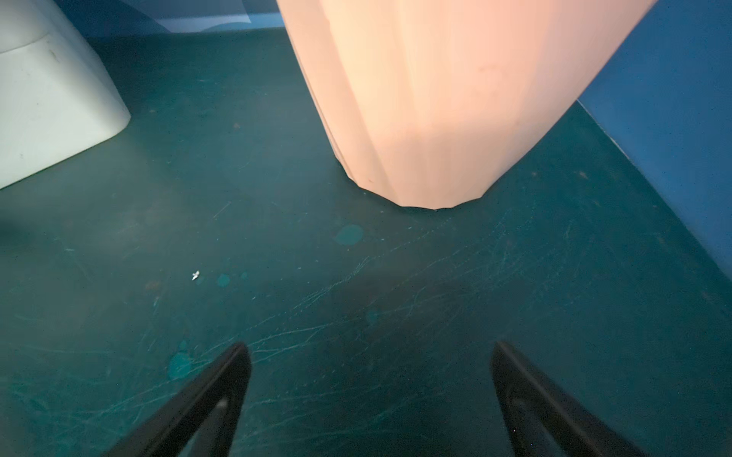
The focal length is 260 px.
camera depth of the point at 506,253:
7.0 inches.
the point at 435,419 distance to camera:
5.0 inches.
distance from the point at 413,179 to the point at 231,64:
11.4 inches.
